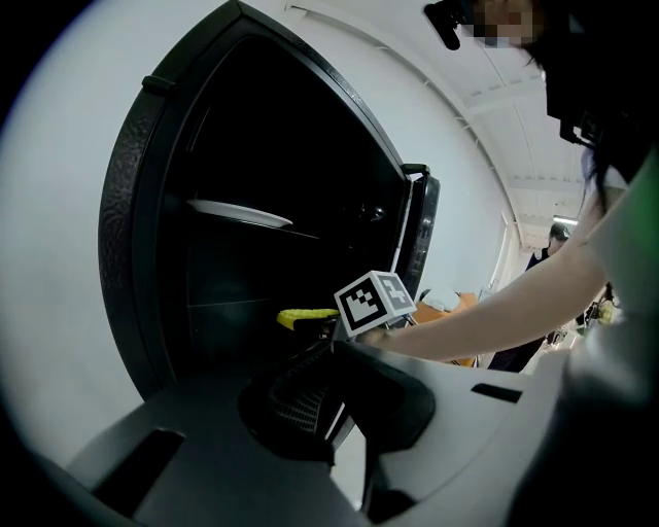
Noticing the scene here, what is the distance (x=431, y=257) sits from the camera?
1.249 meters

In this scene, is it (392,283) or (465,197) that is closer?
(392,283)

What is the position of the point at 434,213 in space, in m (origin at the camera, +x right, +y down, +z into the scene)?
(0.207, -0.100, 0.265)

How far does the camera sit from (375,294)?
0.181 meters

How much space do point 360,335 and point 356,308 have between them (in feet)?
0.148

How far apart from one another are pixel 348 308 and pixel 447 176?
5.457 ft

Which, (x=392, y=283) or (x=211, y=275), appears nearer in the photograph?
(x=392, y=283)

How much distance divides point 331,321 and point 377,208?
0.222 m

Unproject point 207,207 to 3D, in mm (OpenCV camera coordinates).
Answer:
(-146, -68, 153)

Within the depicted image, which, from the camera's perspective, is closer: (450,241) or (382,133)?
(382,133)

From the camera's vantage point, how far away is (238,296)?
372mm

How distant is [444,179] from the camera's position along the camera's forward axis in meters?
1.117

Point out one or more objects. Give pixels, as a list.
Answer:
- ceiling (493, 112)

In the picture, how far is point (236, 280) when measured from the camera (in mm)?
362

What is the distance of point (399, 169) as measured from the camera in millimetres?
232

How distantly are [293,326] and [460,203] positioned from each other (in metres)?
1.890

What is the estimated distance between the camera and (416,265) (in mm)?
278

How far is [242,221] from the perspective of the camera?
17.0cm
